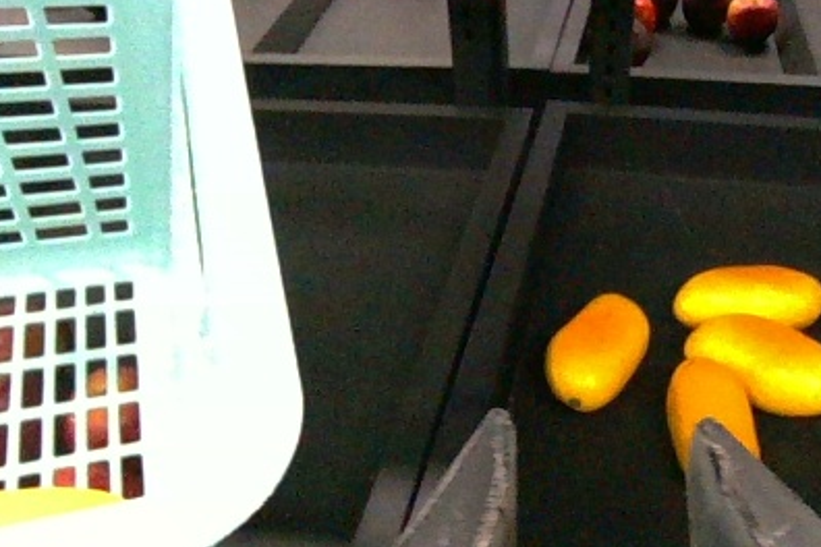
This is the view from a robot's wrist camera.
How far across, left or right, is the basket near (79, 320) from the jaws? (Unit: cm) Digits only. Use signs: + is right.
-23.0
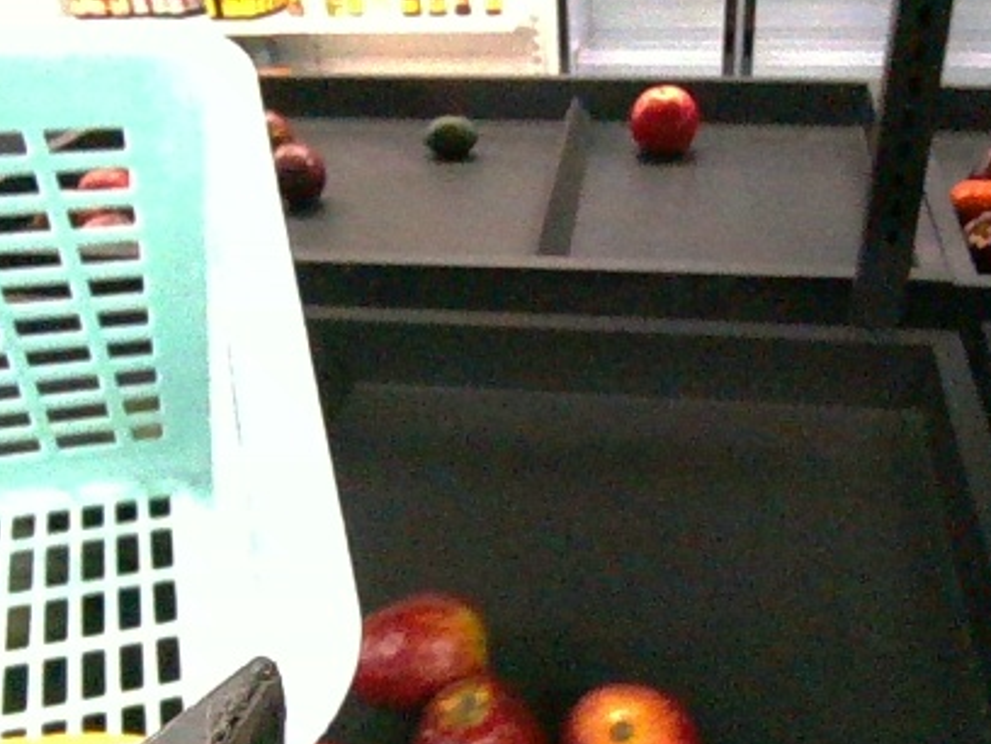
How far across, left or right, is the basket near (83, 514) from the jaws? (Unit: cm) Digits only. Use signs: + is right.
-23.1
